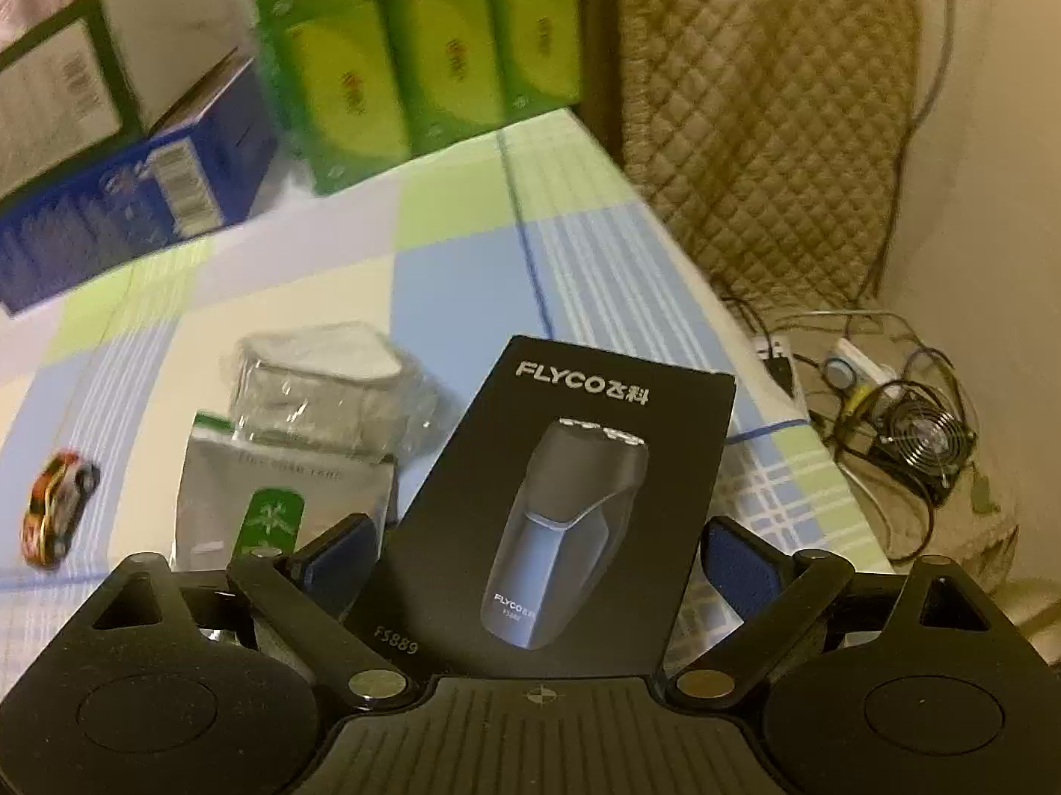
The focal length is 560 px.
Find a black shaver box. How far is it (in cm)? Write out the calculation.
Location: (564, 508)
Opposite edges: (425, 481), (692, 563)
Span in pixels = √((692 - 425)² + (563 - 481)²) = 279 px
Real span ≈ 6.7 cm
Distance from the camera = focal length × real span / span in pixels = 560 × 6.7 / 279 = 13.4 cm
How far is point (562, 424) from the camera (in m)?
0.141
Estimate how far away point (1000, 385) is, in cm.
52.2
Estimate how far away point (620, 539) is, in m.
0.122
